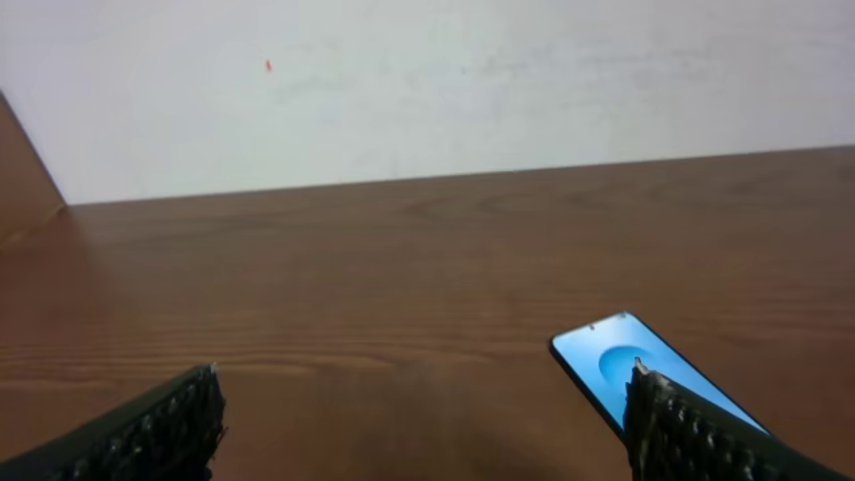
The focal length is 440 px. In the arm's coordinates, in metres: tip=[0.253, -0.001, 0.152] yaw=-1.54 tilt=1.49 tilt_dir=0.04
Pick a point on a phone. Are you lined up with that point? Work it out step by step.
Phone: pixel (595, 352)
Going straight down, the gripper lands: below the image
Offset right in the image ≈ 0.102 m
Offset up in the image ≈ 0.156 m
Image right, in the arm's axes = (cos(yaw), sin(yaw)) = (cos(-1.54), sin(-1.54)) = (0.031, -1.000)
Image up, in the arm's axes = (-sin(yaw), cos(yaw)) = (1.000, 0.031)
Move = offset right · image right + offset up · image up = 0.102 · (0.031, -1.000) + 0.156 · (1.000, 0.031) = (0.159, -0.097) m
New position = tip + move = (0.253, -0.001) + (0.159, -0.097) = (0.412, -0.098) m
Distance to move = √(0.159² + (-0.097)²) = 0.186 m
Lined up (within 0.02 m)? 0.186 ≥ 0.02, so no
